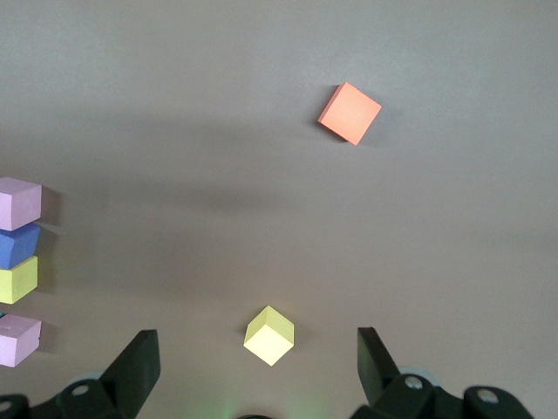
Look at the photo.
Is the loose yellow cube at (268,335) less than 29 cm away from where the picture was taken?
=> No
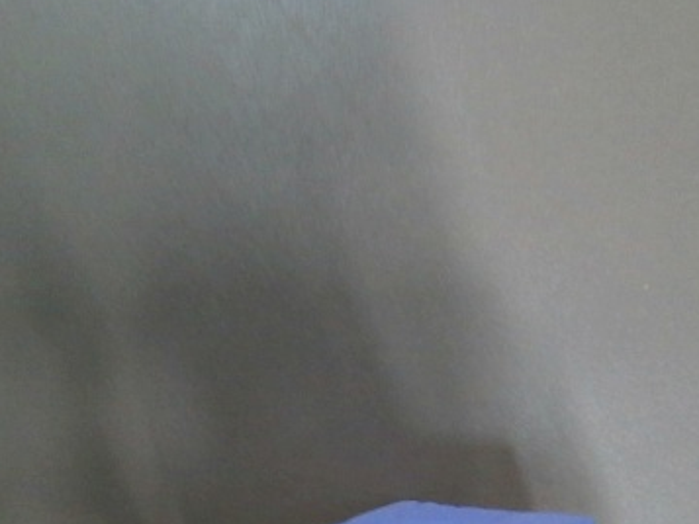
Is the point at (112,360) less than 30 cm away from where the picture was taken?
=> Yes
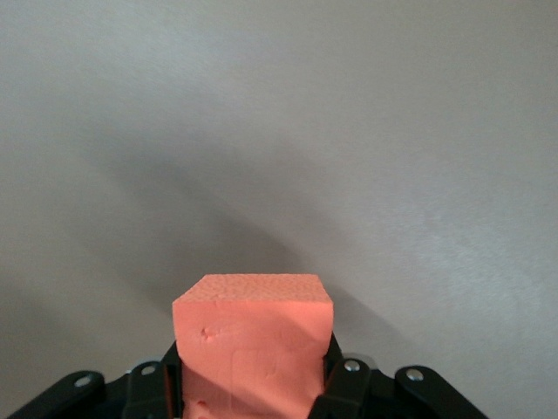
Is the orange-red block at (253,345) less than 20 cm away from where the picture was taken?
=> Yes
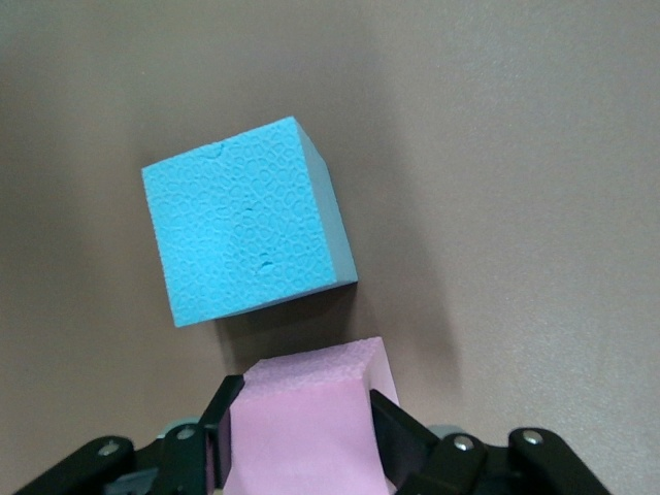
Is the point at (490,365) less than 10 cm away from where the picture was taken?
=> No
